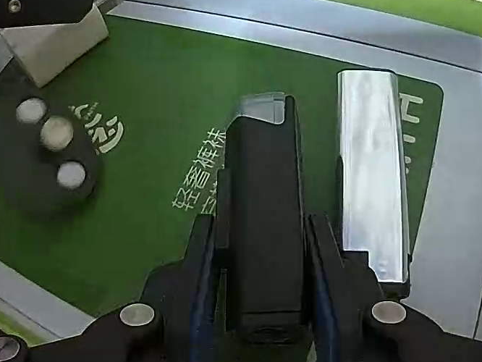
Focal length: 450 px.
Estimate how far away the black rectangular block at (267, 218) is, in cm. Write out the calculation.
True size ≈ 2.2 cm
Endpoints: (216, 218), (305, 218)
Size in the image = 305 − 216 = 89 px
Distance from the camera = focal length × true size / size in the image = 450 × 2.2 / 89 = 11.1 cm
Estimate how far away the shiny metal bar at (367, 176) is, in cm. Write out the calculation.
True size ≈ 1.9 cm
Endpoints: (341, 177), (405, 176)
Size in the image = √((405 − 341)² + (177 − 176)²) = 64 px
Distance from the camera = focal length × true size / size in the image = 450 × 1.9 / 64 = 13.4 cm
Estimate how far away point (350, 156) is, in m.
0.133
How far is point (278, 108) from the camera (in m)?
0.126
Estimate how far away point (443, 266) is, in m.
0.119
